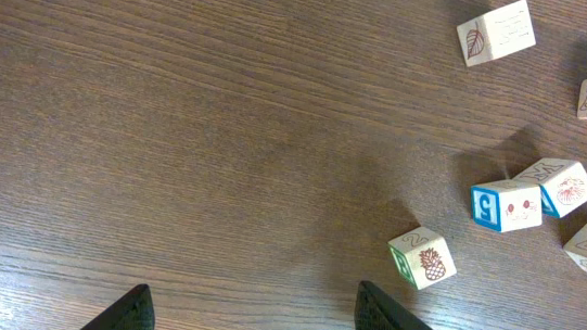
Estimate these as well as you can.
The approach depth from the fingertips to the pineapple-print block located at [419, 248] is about 13cm.
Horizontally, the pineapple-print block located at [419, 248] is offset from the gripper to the right.
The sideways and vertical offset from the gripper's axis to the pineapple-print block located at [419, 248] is 11cm to the right and 8cm down.
